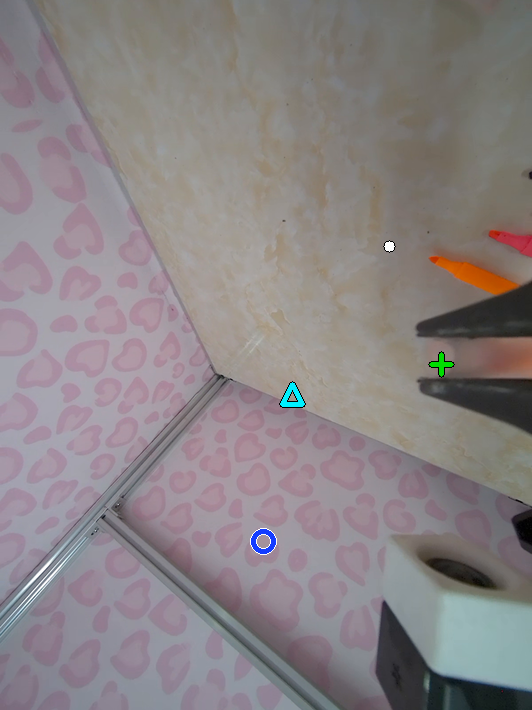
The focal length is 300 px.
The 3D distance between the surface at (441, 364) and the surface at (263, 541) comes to 62.2 centimetres.
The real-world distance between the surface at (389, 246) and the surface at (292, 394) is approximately 39.7 centimetres.
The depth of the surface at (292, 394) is 64.0 centimetres.
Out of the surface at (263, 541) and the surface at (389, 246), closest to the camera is the surface at (389, 246).
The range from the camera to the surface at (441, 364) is 8.4 centimetres.
